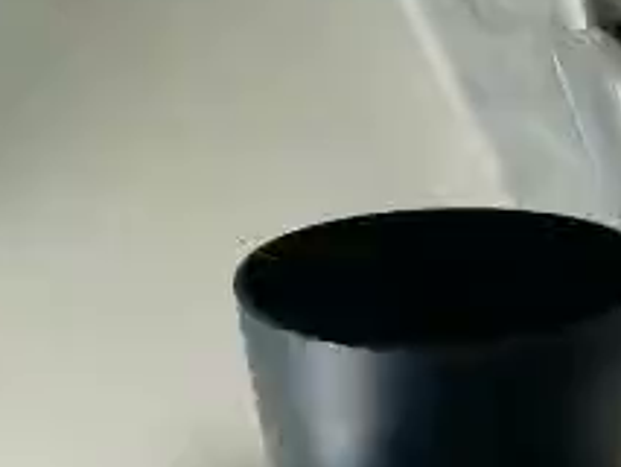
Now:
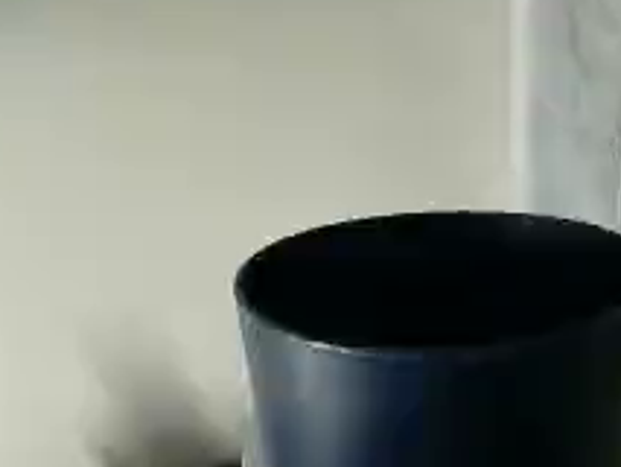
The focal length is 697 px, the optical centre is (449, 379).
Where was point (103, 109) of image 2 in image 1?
[93, 256]
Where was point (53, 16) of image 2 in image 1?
[18, 196]
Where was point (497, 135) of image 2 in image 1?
[443, 122]
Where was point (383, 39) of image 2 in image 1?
[299, 84]
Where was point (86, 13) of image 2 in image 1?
[42, 182]
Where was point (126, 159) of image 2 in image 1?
[132, 290]
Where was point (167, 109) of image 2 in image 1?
[145, 232]
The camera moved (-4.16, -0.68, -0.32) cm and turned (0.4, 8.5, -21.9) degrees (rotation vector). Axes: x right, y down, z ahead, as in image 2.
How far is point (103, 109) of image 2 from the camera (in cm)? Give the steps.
Match in image 1: (93, 256)
Lens distortion: small
With the camera's turn undone = (93, 256) rotated by (-0.4, -8.5, 21.9) degrees = (34, 96)
Shift in x = 34 - 103 = -69 px
Pixels from centre = 34 - 449 = -415 px
Depth = (focal length * move right - pixels from centre * move ahead) / shift = (697 * (-4.16) - (-415) * (-0.32)) / (-69) = (-2899.52 - 132.8) / (-69) = -3032.32 / (-69) = 43.9 cm
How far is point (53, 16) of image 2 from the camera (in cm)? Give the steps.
Match in image 1: (18, 196)
Lens distortion: small
With the camera's turn undone = (18, 196) rotated by (-0.4, -8.5, 21.9) degrees = (-22, 0)
Shift in x = -22 - 53 = -75 px
Pixels from centre = -22 - 449 = -471 px
Depth = (focal length * move right - pixels from centre * move ahead) / shift = (697 * (-4.16) - (-471) * (-0.32)) / (-75) = (-2899.52 - 150.72) / (-75) = -3050.24 / (-75) = 40.7 cm
